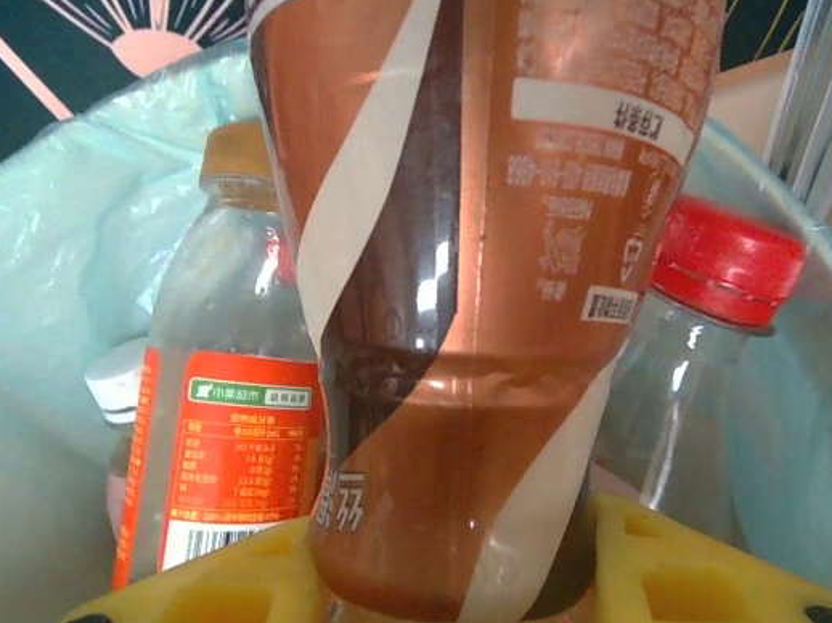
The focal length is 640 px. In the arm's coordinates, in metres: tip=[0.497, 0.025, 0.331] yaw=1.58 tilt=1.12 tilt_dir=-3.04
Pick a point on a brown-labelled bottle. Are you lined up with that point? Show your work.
Brown-labelled bottle: at (482, 240)
Going straight down, the gripper lands at: (447, 544)
Error right in the picture ≈ 0.014 m
Error up in the picture ≈ 0.014 m
Picture right, in the arm's axes = (cos(yaw), sin(yaw)) = (cos(1.58), sin(1.58)) = (-0.009, 1.000)
Picture up, in the arm's axes = (-sin(yaw), cos(yaw)) = (-1.000, -0.009)
Move = error right * picture right + error up * picture up = 0.014 * (-0.009, 1.000) + 0.014 * (-1.000, -0.009) = (-0.014, 0.014) m
Goal = tip + move = (0.497, 0.025) + (-0.014, 0.014) = (0.483, 0.039) m
Distance to move = sqrt((-0.014)^2 + 0.014^2) = 0.01980 m
Lined up (within 0.02 m)? 0.01980 < 0.02, so yes
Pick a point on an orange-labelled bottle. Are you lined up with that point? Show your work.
Orange-labelled bottle: at (225, 416)
Going straight down, the gripper lands at: (447, 544)
Error right in the picture ≈ -0.073 m
Error up in the picture ≈ 0.057 m
Picture right, in the arm's axes = (cos(yaw), sin(yaw)) = (cos(1.58), sin(1.58)) = (-0.009, 1.000)
Picture up, in the arm's axes = (-sin(yaw), cos(yaw)) = (-1.000, -0.009)
Move = error right * picture right + error up * picture up = -0.073 * (-0.009, 1.000) + 0.057 * (-1.000, -0.009) = (-0.056, -0.074) m
Goal = tip + move = (0.497, 0.025) + (-0.056, -0.074) = (0.441, -0.049) m
Distance to move = sqrt((-0.056)^2 + (-0.074)^2) = 0.093 m
Lined up (within 0.02 m)? 0.093 >= 0.02, so no
